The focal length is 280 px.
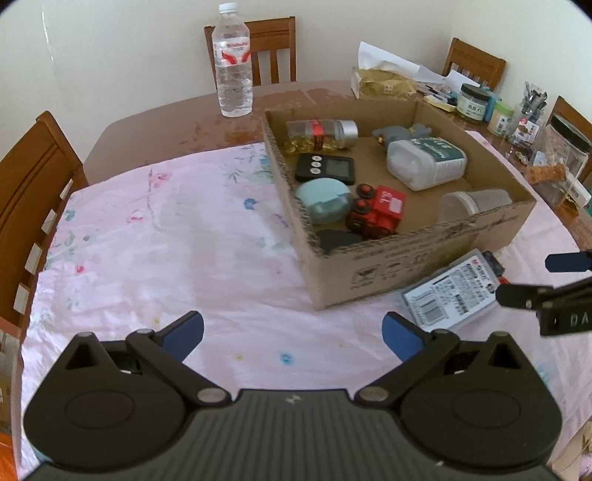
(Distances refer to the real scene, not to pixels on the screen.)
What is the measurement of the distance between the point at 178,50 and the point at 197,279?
45.13 inches

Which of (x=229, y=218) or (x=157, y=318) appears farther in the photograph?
(x=229, y=218)

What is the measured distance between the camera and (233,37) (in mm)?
343

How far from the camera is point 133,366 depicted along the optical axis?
8.1 cm

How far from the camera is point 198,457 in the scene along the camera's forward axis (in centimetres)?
3.8

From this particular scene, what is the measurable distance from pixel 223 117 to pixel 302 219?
15.09 inches

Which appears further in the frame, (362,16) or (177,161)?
(362,16)

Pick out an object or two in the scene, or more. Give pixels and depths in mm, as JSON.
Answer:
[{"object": "pink-clothed tabletop", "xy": [167, 236], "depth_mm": 273}, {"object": "white jug", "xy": [426, 161], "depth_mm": 255}, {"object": "black timer", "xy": [326, 168], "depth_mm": 306}, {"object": "toy truck", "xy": [377, 211], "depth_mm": 236}, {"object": "round teal case", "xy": [324, 201], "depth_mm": 248}, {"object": "pill bottle", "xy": [322, 135], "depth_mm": 314}]

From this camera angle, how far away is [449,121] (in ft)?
1.000

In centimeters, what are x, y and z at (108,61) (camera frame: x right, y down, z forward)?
(-79.8, -80.5, 77.8)

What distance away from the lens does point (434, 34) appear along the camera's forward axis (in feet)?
3.329

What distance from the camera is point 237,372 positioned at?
0.191m

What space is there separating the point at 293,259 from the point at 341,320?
73 mm

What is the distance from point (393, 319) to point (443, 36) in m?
1.711

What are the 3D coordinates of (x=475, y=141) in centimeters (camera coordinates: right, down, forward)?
(22.7, -13.3, 27.0)

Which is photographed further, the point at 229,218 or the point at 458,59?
the point at 458,59

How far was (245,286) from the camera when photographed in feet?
0.781

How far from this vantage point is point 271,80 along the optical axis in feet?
3.492
